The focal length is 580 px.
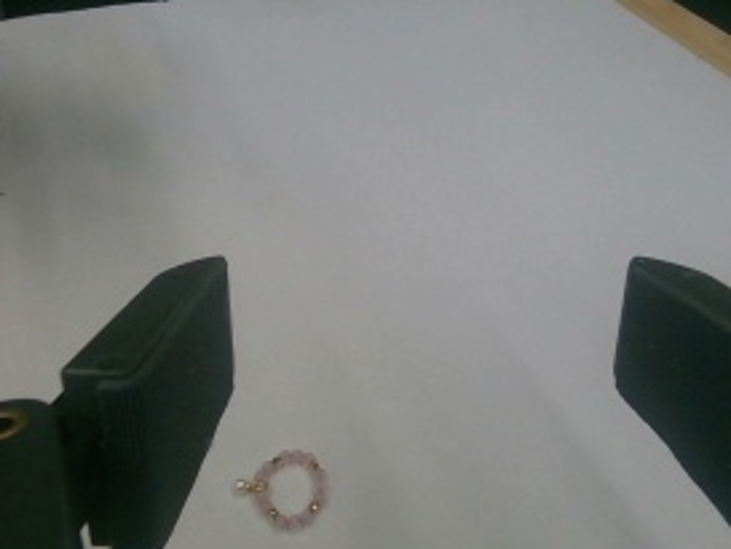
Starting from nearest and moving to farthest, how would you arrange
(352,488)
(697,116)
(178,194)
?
1. (352,488)
2. (178,194)
3. (697,116)

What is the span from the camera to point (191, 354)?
0.077 metres

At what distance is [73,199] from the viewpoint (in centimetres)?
30.0

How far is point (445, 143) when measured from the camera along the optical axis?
35.4 centimetres

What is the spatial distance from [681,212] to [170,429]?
12.89 inches

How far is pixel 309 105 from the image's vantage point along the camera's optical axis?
37.1 cm

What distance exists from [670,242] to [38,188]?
33.5 centimetres

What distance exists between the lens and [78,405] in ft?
0.212

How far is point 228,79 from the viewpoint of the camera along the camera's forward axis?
38.7cm

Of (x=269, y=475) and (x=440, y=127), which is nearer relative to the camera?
(x=269, y=475)

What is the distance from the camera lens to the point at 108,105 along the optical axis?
0.357 meters

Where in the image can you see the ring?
(287, 491)

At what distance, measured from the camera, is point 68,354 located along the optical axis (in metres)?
0.239

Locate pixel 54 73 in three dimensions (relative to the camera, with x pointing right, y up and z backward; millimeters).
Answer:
(-206, 133, -377)

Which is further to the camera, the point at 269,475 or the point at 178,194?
the point at 178,194

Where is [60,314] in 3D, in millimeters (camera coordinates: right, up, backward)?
(-133, -17, -252)

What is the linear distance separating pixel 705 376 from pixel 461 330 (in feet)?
0.590

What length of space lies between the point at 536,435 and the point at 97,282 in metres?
0.201
